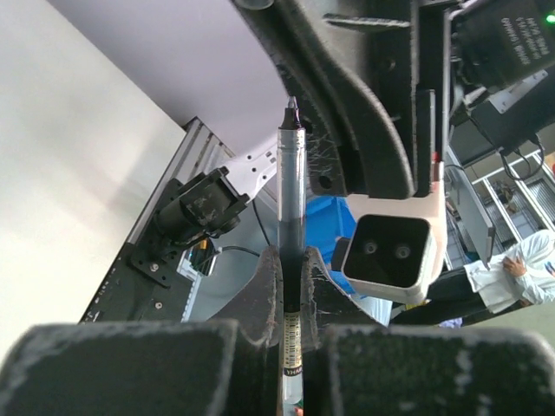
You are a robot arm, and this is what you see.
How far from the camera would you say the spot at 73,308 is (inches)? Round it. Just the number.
17
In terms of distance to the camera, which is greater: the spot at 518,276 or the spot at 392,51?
spot at 518,276
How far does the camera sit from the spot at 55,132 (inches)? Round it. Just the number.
21
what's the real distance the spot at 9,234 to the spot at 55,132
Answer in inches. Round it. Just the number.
7
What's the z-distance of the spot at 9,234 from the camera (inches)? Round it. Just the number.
16
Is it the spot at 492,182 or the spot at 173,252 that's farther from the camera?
spot at 492,182
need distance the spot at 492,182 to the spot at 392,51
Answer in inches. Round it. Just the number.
198
